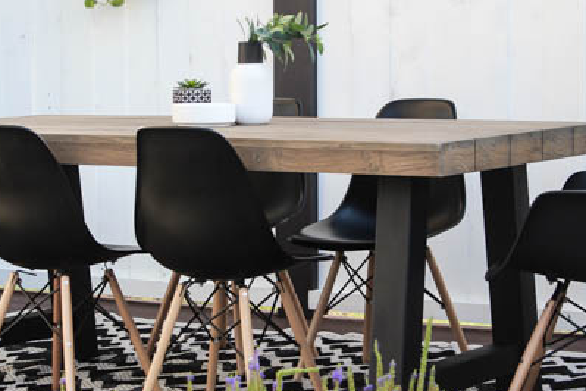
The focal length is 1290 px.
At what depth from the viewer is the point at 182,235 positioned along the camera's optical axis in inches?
133

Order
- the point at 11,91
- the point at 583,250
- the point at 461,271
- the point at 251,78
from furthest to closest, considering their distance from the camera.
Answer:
the point at 11,91 > the point at 461,271 > the point at 251,78 > the point at 583,250

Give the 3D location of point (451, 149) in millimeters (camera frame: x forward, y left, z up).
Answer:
(3003, -366, 107)

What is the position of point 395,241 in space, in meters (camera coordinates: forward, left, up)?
(3.14, -0.25, -0.11)

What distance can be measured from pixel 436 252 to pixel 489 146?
6.31ft

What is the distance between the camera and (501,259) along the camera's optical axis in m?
3.74

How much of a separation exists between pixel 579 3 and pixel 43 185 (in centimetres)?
221

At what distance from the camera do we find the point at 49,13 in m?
5.85

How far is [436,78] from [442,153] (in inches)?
82.2

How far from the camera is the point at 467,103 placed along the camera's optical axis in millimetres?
4969

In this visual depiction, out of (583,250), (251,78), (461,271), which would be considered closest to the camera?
(583,250)

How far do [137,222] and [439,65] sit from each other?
6.24 ft

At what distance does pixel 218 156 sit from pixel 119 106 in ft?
8.43

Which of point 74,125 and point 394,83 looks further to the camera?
point 394,83

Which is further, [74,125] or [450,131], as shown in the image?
[74,125]

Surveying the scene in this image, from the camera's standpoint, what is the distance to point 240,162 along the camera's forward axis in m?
3.23

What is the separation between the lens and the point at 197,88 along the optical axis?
3.92 m

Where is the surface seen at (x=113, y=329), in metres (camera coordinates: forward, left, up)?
(4.91, 0.68, -0.51)

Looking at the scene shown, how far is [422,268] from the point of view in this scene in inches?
125

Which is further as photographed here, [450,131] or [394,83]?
[394,83]

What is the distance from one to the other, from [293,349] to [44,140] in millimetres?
1282

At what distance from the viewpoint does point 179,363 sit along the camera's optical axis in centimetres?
431

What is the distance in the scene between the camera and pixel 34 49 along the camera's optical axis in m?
5.90
